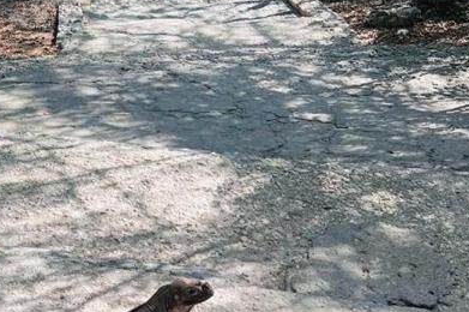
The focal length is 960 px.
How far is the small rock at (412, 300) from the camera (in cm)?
500.0
